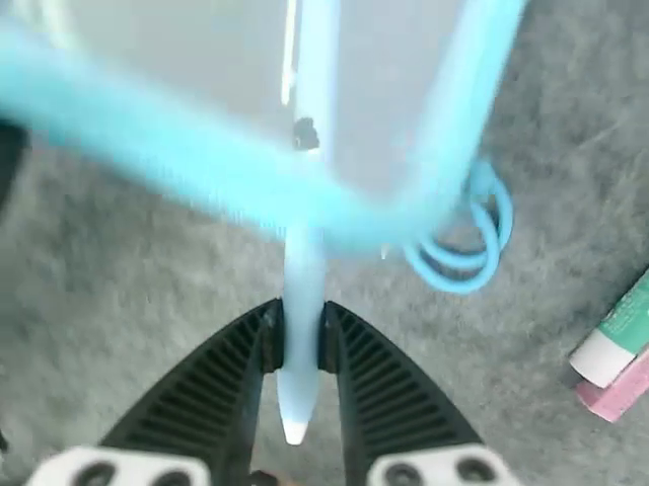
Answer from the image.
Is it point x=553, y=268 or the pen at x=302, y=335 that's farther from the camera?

point x=553, y=268

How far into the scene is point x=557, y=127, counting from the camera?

~19.6 centimetres

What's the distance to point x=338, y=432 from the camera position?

~24.7 centimetres

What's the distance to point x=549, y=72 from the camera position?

~18.9 centimetres

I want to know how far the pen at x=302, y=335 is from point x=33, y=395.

~19.3 centimetres

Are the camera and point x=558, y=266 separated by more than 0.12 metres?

yes

